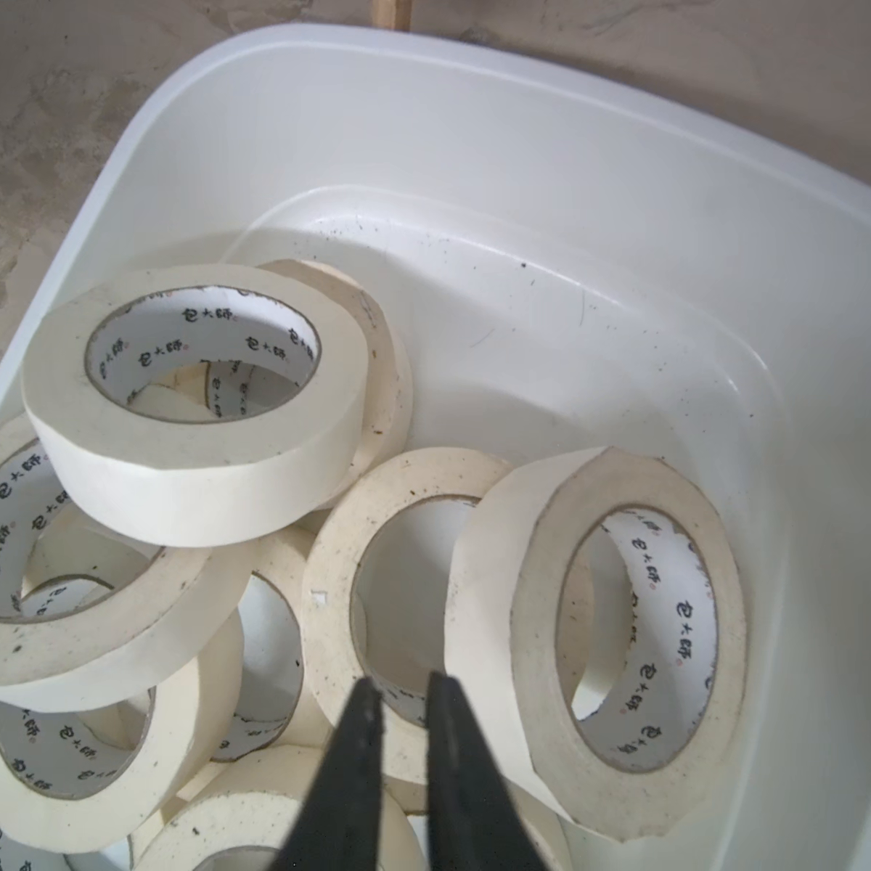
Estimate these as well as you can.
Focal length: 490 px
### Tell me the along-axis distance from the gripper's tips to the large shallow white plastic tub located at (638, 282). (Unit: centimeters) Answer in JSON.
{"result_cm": 17.9}

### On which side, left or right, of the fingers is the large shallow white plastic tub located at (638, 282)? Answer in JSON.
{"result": "right"}

